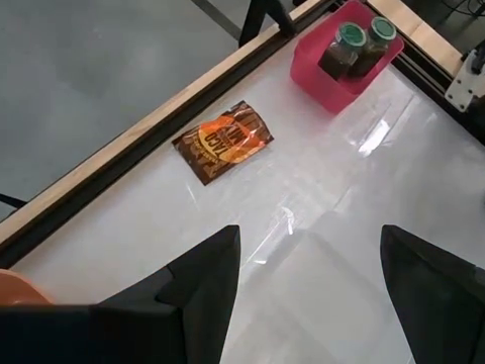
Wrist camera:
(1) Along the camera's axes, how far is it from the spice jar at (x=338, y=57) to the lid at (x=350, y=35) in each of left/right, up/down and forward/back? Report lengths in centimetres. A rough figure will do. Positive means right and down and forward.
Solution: (1, -2, -2)
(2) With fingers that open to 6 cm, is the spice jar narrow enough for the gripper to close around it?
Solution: yes
